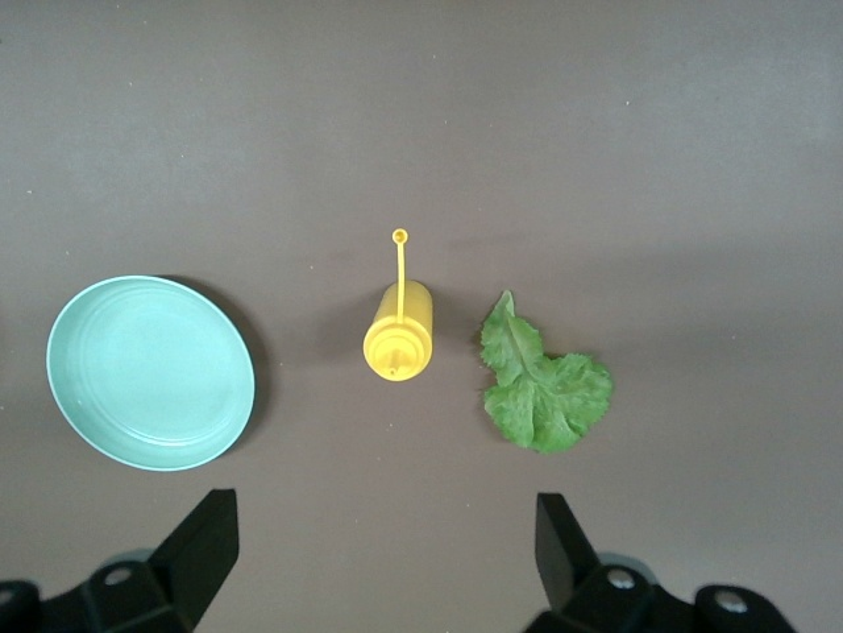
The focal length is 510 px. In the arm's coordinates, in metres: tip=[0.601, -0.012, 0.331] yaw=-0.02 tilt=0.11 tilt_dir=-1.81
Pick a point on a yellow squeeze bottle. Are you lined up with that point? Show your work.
Yellow squeeze bottle: at (399, 336)
Where the gripper would land: (411, 349)
Offset right in the image: about -0.008 m
Offset up in the image: about 0.009 m
Image right, in the arm's axes = (cos(yaw), sin(yaw)) = (cos(-0.02), sin(-0.02)) = (1.000, -0.020)
Image up, in the arm's axes = (-sin(yaw), cos(yaw)) = (0.020, 1.000)
Move = offset right * image right + offset up * image up = -0.008 * (1.000, -0.020) + 0.009 * (0.020, 1.000) = (-0.008, 0.009) m
Goal = tip + move = (0.601, -0.012) + (-0.008, 0.009) = (0.593, -0.003) m
Distance to move = sqrt((-0.008)^2 + 0.009^2) = 0.012 m
Lined up (within 0.02 m)? 0.012 < 0.02, so yes
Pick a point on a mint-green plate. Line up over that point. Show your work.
Mint-green plate: at (150, 372)
Where the gripper would land: (411, 349)
Offset right in the image: about -0.266 m
Offset up in the image: about -0.063 m
Image right, in the arm's axes = (cos(yaw), sin(yaw)) = (cos(-0.02), sin(-0.02)) = (1.000, -0.020)
Image up, in the arm's axes = (-sin(yaw), cos(yaw)) = (0.020, 1.000)
Move = offset right * image right + offset up * image up = -0.266 * (1.000, -0.020) + (-0.063) * (0.020, 1.000) = (-0.267, -0.058) m
Goal = tip + move = (0.601, -0.012) + (-0.267, -0.058) = (0.334, -0.070) m
Distance to move = sqrt((-0.267)^2 + (-0.058)^2) = 0.273 m
Lined up before moving (within 0.02 m)? 0.273 >= 0.02, so no
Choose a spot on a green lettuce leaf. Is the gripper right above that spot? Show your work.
Green lettuce leaf: at (545, 401)
Where the gripper would land: (411, 349)
Offset right in the image: about 0.124 m
Offset up in the image: about -0.095 m
Image right, in the arm's axes = (cos(yaw), sin(yaw)) = (cos(-0.02), sin(-0.02)) = (1.000, -0.020)
Image up, in the arm's axes = (-sin(yaw), cos(yaw)) = (0.020, 1.000)
Move = offset right * image right + offset up * image up = 0.124 * (1.000, -0.020) + (-0.095) * (0.020, 1.000) = (0.122, -0.097) m
Goal = tip + move = (0.601, -0.012) + (0.122, -0.097) = (0.723, -0.109) m
Distance to move = sqrt(0.122^2 + (-0.097)^2) = 0.156 m
Lined up (within 0.02 m)? 0.156 >= 0.02, so no
